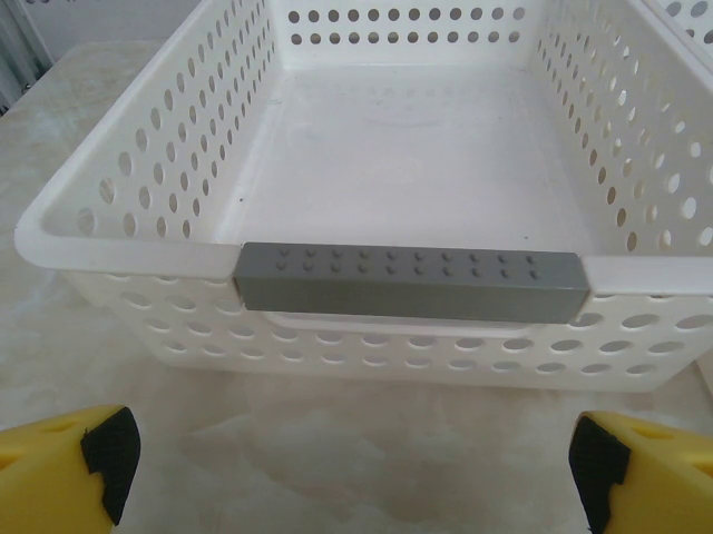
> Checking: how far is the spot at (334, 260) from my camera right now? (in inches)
4.1 in.
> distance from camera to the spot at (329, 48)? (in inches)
13.2 in.
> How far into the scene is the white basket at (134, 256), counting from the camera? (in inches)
4.3 in.
